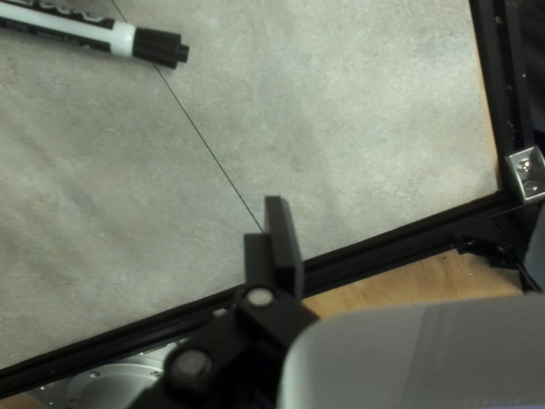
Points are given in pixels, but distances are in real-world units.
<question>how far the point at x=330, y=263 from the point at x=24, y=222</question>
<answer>About 21.9 centimeters, straight-line.</answer>
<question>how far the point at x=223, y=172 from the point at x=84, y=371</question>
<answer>About 25.9 centimeters, straight-line.</answer>
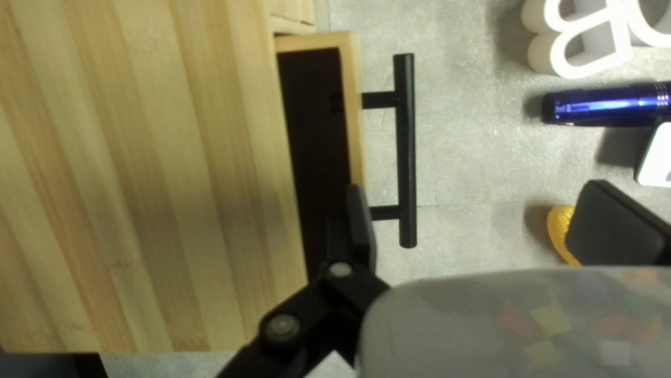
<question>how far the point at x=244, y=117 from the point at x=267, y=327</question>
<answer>About 9.5 centimeters, straight-line.</answer>
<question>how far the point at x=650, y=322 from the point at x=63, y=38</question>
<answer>About 21.2 centimeters, straight-line.</answer>
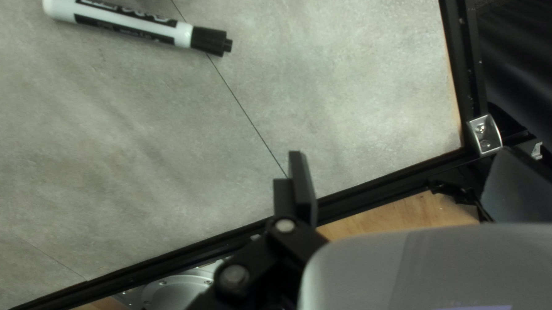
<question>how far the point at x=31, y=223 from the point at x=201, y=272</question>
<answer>About 19.5 centimeters, straight-line.</answer>
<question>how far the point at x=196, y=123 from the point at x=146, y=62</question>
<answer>About 6.2 centimeters, straight-line.</answer>
